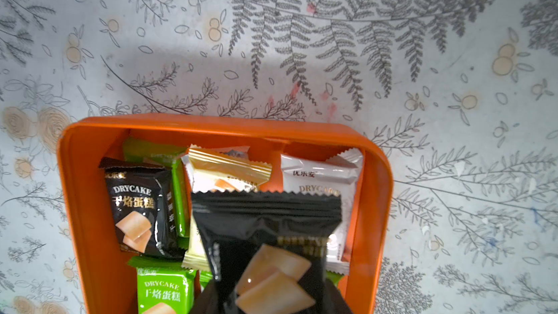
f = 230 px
the black packet @ (139,183) how wide
Use centimeters. A rough figure will do. Number only. 5
Need depth of the storage box @ (92,139) from the camera. Use centimeters. A rough figure will do. Number only. 14
Actual length of the black packet @ (139,183), please. Use centimeters. A rough figure will do. Number only. 7
